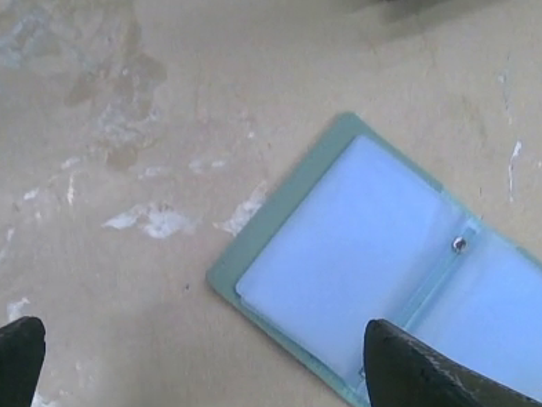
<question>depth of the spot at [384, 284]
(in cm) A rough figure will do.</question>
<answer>24</answer>
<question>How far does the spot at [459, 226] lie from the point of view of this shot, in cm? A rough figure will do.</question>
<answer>25</answer>
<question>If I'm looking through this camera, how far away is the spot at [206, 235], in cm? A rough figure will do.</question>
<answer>24</answer>
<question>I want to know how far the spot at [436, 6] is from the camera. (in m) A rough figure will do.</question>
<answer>0.28</answer>
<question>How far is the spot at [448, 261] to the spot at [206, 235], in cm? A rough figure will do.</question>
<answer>11</answer>
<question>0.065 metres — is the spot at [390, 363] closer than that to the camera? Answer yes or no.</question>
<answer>no</answer>
